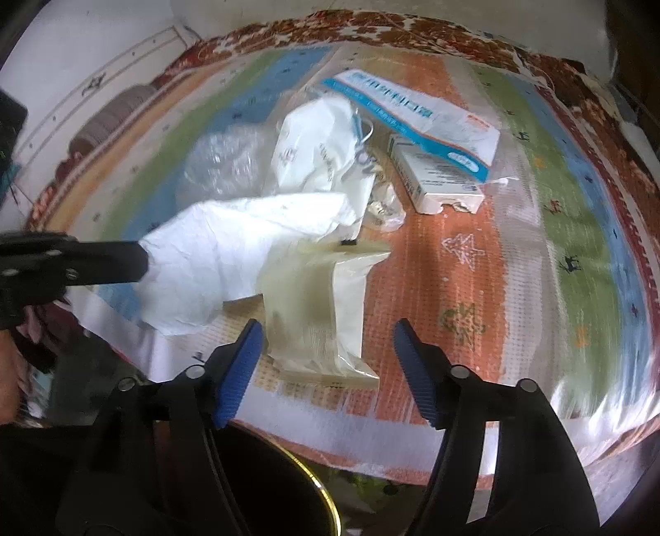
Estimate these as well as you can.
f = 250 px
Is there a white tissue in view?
Yes.
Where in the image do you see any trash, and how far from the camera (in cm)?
(330, 173), 17.8 cm
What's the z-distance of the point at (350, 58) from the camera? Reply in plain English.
It's about 46.4 cm away.
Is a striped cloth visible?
Yes.
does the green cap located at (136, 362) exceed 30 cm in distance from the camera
The camera can't see the green cap from here.
